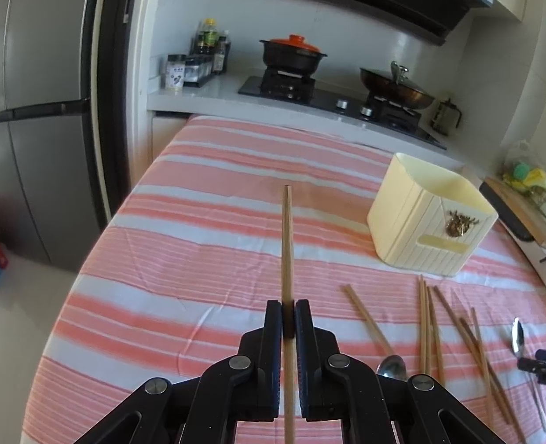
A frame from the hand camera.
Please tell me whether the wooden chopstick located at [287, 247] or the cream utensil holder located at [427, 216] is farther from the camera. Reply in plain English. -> Probably the cream utensil holder.
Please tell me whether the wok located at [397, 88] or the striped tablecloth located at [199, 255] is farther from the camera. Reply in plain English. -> Probably the wok.
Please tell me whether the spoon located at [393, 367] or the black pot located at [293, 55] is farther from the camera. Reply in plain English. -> Probably the black pot.
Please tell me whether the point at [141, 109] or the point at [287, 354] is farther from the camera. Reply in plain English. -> Probably the point at [141, 109].
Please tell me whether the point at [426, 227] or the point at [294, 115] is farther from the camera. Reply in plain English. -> Probably the point at [294, 115].
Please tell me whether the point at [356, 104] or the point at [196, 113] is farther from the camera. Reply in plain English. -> Probably the point at [356, 104].
